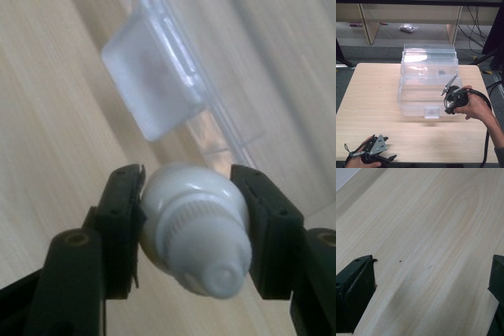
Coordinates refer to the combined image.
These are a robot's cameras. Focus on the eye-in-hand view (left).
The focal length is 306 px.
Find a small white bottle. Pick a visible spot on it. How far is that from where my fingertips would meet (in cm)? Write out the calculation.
Where the fingertips would meet: pixel (180, 185), depth ~ 11.2 cm
Small white bottle: pixel (196, 231), depth ~ 7.0 cm
Ahead = object depth - fingertip depth = 7.0 - 11.2 = -4.2 cm
Right of the fingertips ~ 0.1 cm
Down from the fingertips ~ 0.8 cm
Distance = sqrt(ahead**2 + right**2 + down**2) = sqrt((-4.2)**2 + 0.1**2 + 0.8**2) = 4.3 cm
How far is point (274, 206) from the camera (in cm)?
7.9
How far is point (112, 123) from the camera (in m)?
0.25
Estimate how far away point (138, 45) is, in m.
0.18
